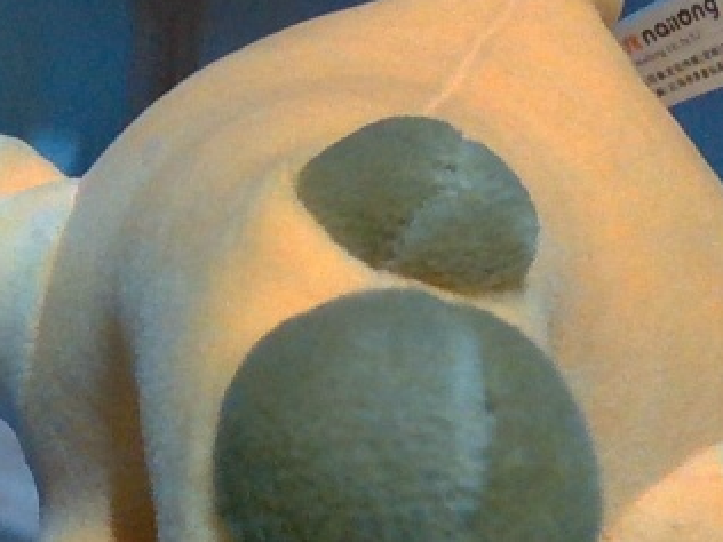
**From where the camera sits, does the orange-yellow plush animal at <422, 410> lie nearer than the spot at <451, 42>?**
Yep.

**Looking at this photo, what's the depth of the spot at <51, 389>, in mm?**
Close to 121 millimetres.

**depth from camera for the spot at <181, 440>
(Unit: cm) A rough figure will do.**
Roughly 7 centimetres from the viewpoint.

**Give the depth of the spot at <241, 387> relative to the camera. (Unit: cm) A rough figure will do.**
6 centimetres from the camera.

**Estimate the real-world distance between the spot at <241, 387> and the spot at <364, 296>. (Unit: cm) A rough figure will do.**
My estimate is 1 centimetre.

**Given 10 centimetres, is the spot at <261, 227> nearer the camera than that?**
Yep.

